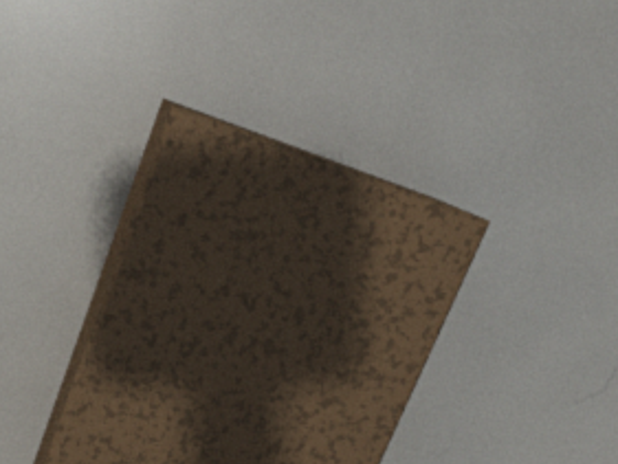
* **nearest to cam (the box at <240, 370>|point <414, 93>):** The box at <240, 370>.
* **nearest to cam (point <229, 214>|point <245, 18>):** Point <229, 214>.
* **nearest to cam (point <335, 240>|point <575, 115>):** Point <335, 240>.
* **camera depth of point <306, 454>:** 6.0 inches.
* **the box at <240, 370> / point <414, 93> distance:** 2.5 inches.
* **real distance point <575, 115> to point <306, 454>:** 3.3 inches.
